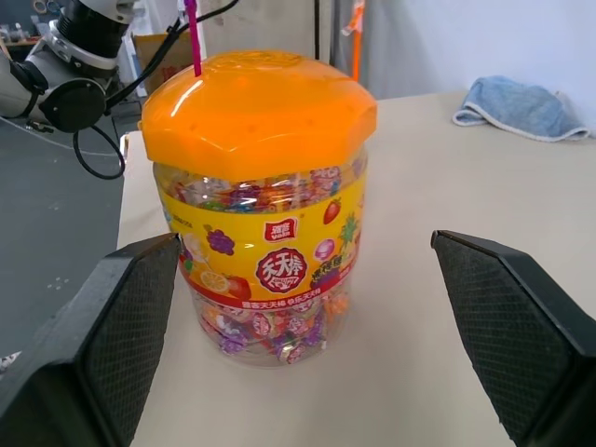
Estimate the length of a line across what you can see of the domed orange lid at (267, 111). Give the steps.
Actual span ≈ 12.8 cm
Edges: (142, 128), (373, 98)
Span in pixels = √((373 − 142)² + (128 − 98)²) = 233 px
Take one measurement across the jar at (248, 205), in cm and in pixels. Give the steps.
Actual span ≈ 12.4 cm
Edges: (159, 193), (361, 221)
Span in pixels = √((361 − 159)² + (221 − 193)²) = 204 px
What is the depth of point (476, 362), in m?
0.080
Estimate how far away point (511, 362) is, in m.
0.067
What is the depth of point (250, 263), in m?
0.200
